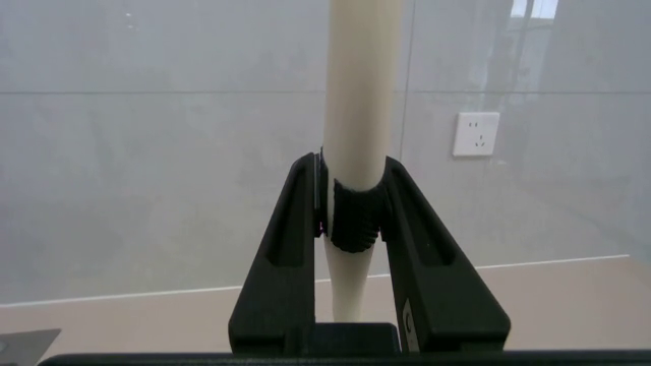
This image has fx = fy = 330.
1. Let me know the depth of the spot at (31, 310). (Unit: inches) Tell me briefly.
23.6 inches or so.
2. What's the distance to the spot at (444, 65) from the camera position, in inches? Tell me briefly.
23.6 inches from the camera.
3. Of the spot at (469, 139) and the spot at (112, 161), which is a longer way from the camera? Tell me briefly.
Farther: the spot at (469, 139)
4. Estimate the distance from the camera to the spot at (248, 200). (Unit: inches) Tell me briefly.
It's about 24.6 inches away.
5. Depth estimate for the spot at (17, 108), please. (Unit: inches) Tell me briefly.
20.1 inches.
